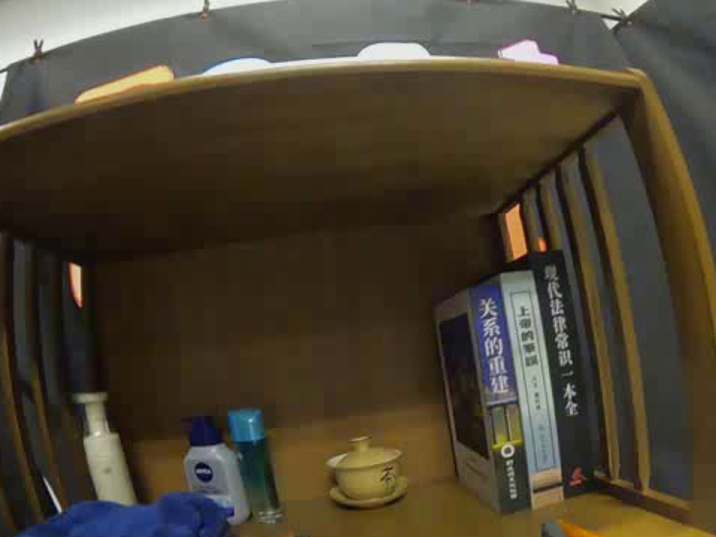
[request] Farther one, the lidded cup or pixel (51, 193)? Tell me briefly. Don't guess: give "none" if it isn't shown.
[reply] The more distant is the lidded cup.
